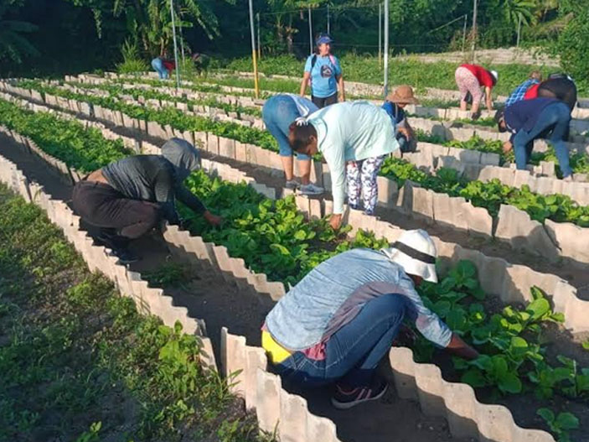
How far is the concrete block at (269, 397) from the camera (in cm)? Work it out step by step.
Opposite edges: (269, 372), (266, 432)
True size ≈ 29.4 cm
Size in pixels = sqrt((269 - 266)^2 + (432 - 372)^2) = 60 px
Focal length ≈ 580 px
Depth = focal length * true size / size in pixels = 580 * 29.4 / 60 = 284.2 cm
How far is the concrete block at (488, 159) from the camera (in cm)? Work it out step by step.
Opposite edges: (479, 158), (500, 158)
True size ≈ 24.4 cm
Size in pixels = 500 - 479 = 21 px
Depth = focal length * true size / size in pixels = 580 * 24.4 / 21 = 673.9 cm
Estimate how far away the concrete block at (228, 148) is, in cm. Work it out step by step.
Opposite edges: (227, 138), (227, 158)
True size ≈ 28.9 cm
Size in pixels = 158 - 138 = 20 px
Depth = focal length * true size / size in pixels = 580 * 28.9 / 20 = 838.1 cm
